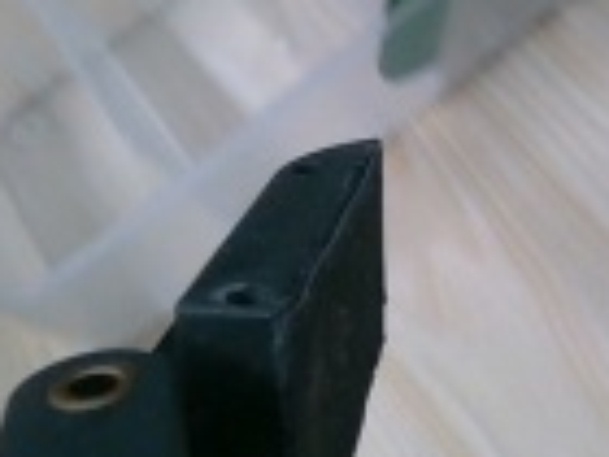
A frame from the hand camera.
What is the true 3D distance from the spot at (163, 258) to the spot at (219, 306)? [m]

approximately 0.210 m

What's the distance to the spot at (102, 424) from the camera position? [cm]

approximately 6.7 cm

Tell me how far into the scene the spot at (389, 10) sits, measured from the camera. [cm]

approximately 26.1 cm

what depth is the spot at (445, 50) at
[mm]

approximately 283 mm

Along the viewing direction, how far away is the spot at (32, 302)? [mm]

approximately 264 mm

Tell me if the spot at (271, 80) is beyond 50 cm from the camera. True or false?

false

